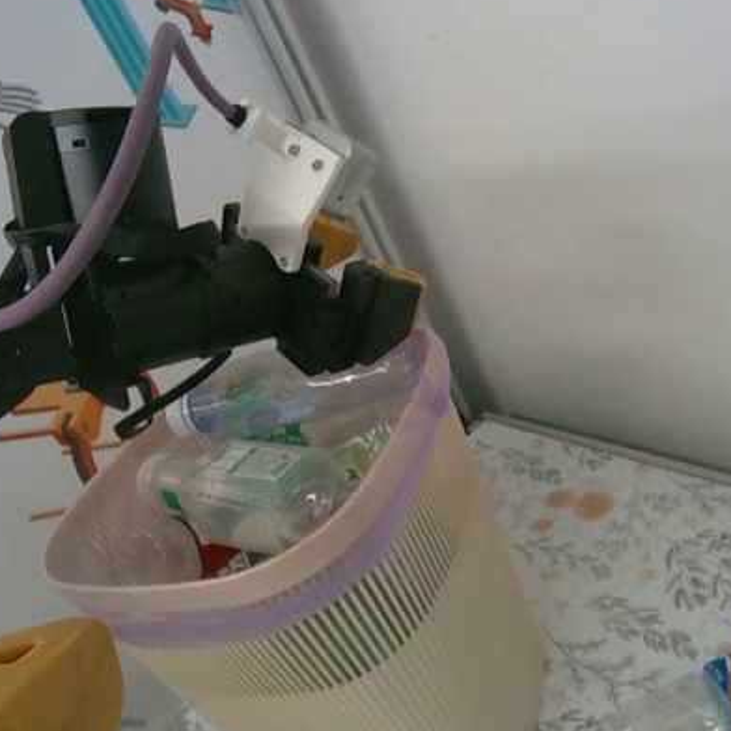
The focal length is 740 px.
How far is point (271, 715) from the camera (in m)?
0.432
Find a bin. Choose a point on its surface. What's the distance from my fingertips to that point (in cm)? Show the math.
Where the fingertips would meet: pixel (426, 654), depth: about 9.4 cm
Bin: pixel (368, 662), depth: about 40.7 cm
Ahead = object depth - fingertip depth = 40.7 - 9.4 = 31.3 cm
Right of the fingertips: about -3.0 cm
Down from the fingertips: about 12.0 cm
Total distance = sqrt(ahead^2 + right^2 + down^2) = sqrt(31.3^2 + (-3.0)^2 + 12.0^2) = 33.7 cm
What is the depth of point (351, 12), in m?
0.754
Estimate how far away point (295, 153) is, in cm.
38.3
